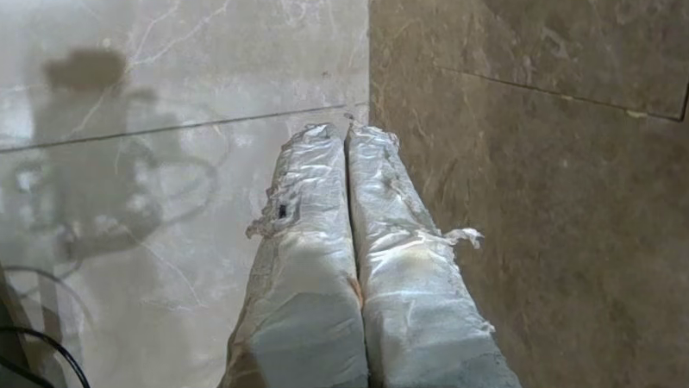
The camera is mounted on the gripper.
In this image, the depth of the point at column 654, row 87 is roughly 410 millimeters.
The distance from the point at column 654, row 87 to the point at column 685, row 168 is 61 millimeters.
From the viewpoint of this photo, the point at column 90, row 366 is 742 millimeters away.
The point at column 393, row 122 is at a depth of 744 millimeters.
